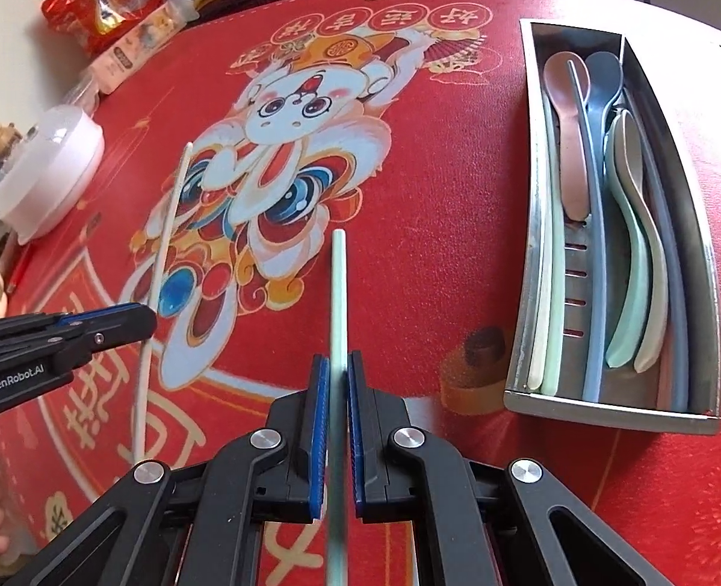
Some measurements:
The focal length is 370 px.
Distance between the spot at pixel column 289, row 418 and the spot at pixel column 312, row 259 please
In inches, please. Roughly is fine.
6 in

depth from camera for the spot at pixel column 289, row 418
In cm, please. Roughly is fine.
9 cm

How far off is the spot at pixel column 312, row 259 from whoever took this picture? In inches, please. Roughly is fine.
9 in

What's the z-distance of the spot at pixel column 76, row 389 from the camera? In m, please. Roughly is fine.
0.24 m

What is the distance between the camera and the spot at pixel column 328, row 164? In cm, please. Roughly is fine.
25 cm

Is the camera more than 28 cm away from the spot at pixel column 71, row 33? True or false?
True

